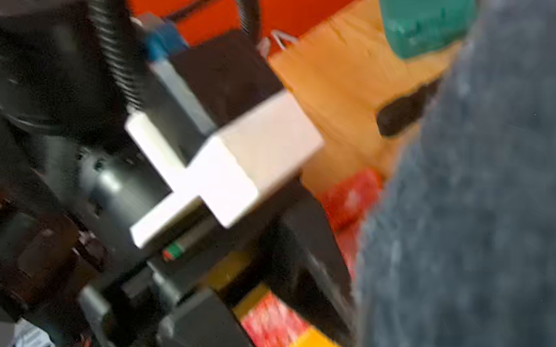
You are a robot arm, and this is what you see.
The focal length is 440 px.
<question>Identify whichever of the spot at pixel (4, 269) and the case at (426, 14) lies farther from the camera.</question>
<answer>the case at (426, 14)</answer>
